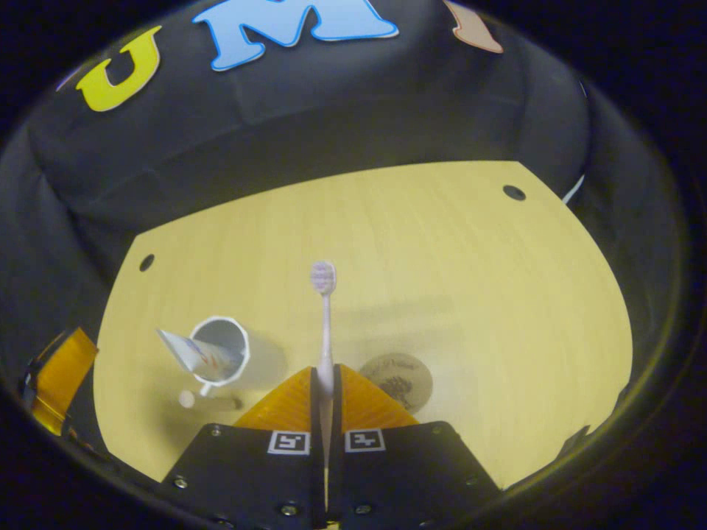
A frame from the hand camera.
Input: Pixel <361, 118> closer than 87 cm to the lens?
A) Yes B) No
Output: A) Yes
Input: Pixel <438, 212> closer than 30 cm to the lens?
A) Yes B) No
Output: B) No
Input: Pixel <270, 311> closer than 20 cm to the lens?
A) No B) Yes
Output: A) No
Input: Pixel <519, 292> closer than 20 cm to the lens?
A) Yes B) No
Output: B) No
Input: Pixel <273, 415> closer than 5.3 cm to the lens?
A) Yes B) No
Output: B) No
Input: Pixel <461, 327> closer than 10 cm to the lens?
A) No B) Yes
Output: A) No
